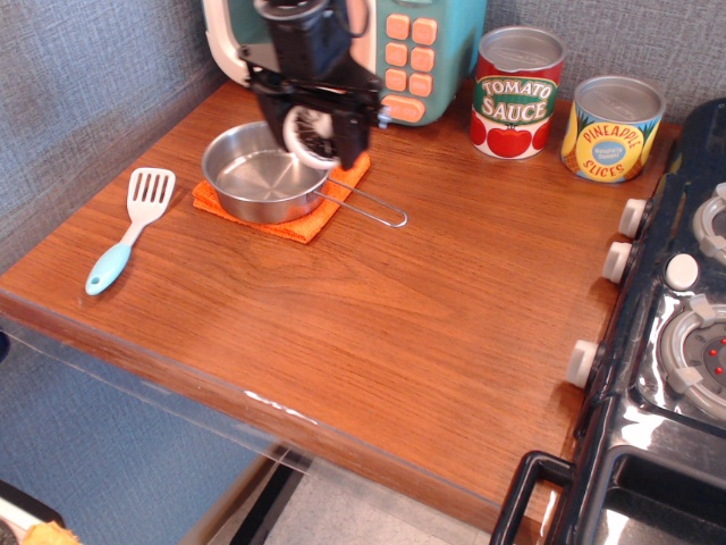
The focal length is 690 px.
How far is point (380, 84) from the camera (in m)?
0.404
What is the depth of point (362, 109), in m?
0.419
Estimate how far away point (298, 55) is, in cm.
40.0
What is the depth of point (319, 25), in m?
0.391
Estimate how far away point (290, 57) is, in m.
0.404
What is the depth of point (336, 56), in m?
0.420
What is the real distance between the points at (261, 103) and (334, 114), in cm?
5.7
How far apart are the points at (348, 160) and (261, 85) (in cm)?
7.3
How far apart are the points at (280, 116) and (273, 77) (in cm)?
2.6
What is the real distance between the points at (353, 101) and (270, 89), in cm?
6.0
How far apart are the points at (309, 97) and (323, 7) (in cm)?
6.7
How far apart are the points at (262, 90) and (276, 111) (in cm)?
1.8
